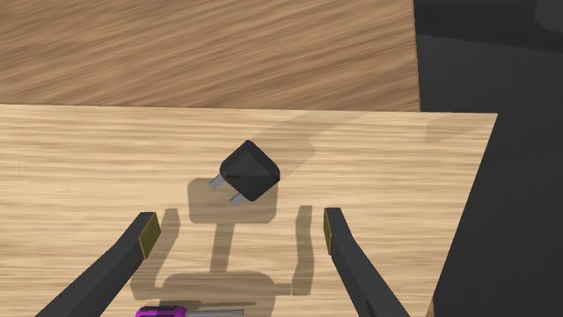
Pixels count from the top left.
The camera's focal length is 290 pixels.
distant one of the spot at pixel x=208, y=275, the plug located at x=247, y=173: the spot at pixel x=208, y=275
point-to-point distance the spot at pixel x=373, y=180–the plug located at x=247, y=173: 11 centimeters
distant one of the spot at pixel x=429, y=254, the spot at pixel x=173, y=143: the spot at pixel x=429, y=254
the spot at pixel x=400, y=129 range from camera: 22 centimeters
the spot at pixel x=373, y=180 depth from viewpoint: 24 centimeters
